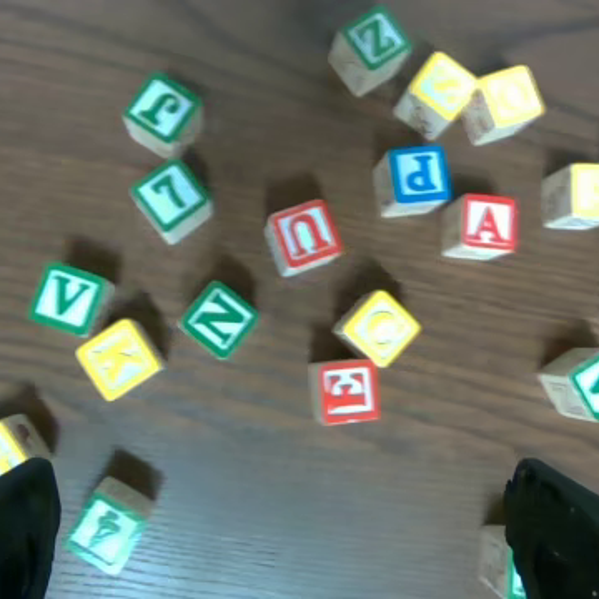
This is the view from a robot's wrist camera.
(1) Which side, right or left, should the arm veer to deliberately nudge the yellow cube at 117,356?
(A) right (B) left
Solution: (B) left
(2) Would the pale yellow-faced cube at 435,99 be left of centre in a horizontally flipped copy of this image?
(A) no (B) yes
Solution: (B) yes
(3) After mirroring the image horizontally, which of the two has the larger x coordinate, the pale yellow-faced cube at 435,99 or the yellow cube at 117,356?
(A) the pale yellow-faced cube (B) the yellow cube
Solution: (B) the yellow cube
